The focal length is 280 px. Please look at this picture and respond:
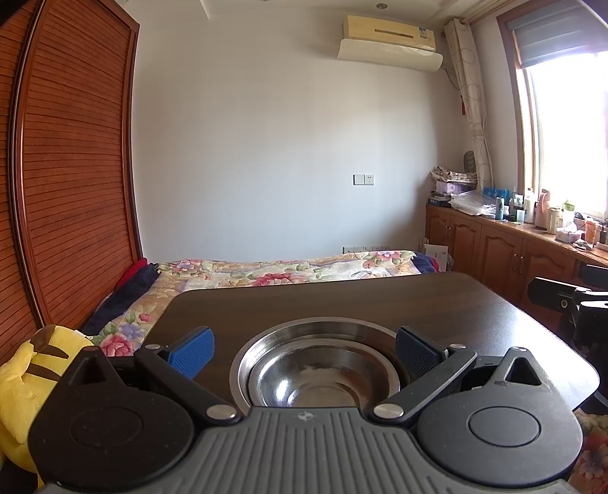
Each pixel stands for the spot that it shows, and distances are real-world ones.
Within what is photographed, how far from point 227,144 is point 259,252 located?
2.940 ft

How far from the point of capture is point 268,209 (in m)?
2.146

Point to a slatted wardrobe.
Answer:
(68,171)

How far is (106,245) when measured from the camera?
94.0 centimetres

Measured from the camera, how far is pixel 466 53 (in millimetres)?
1479

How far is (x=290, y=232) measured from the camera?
2224mm

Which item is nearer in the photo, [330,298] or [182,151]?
[330,298]

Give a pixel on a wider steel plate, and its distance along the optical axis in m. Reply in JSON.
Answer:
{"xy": [266, 338], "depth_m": 0.278}

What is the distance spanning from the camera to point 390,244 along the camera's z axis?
2333mm

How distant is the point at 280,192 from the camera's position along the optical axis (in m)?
2.116

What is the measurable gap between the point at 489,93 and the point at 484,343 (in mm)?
2188

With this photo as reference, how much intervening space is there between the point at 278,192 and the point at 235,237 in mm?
488

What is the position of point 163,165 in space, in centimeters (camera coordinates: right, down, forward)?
(-112.1, -77.2, 193.7)

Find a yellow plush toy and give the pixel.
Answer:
(23, 376)

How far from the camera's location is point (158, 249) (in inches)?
84.27

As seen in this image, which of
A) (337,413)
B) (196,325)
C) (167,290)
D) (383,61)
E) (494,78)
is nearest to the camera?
(337,413)

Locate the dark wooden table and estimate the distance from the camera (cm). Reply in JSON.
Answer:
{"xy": [342, 300], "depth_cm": 51.4}

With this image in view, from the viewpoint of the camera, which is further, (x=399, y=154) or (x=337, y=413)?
(x=399, y=154)

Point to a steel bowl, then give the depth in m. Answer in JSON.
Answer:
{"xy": [323, 376], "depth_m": 0.273}

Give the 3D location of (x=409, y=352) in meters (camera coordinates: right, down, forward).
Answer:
(0.047, 0.040, 0.119)

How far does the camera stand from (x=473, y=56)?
147.8 centimetres

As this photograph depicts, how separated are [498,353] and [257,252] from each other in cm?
204.2

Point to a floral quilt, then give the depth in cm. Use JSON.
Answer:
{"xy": [274, 272], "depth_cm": 140.0}
